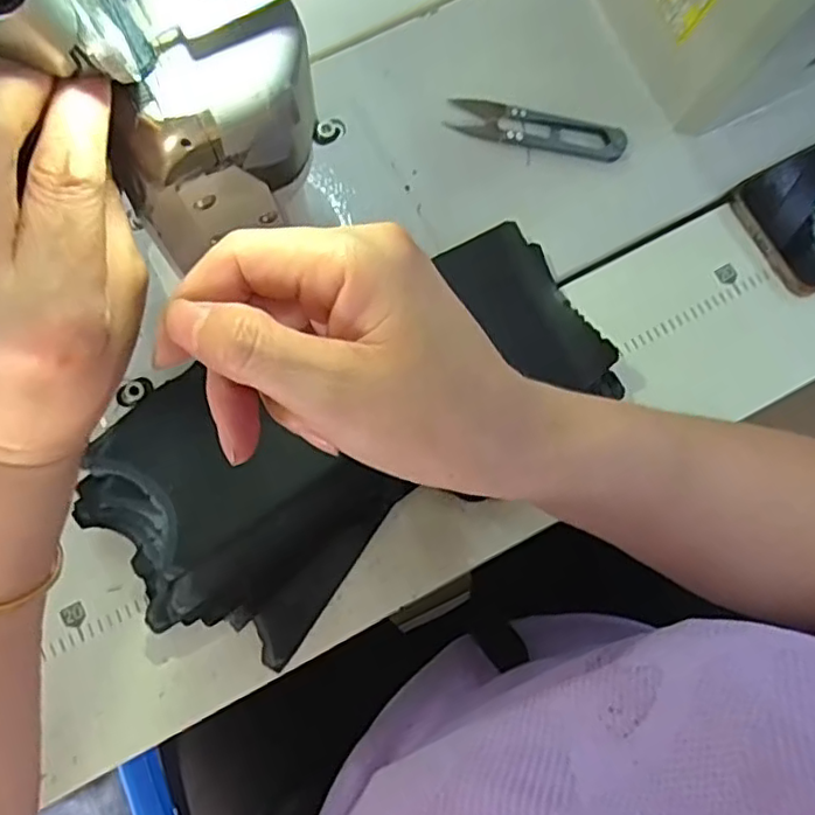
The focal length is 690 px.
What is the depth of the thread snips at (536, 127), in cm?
39.4
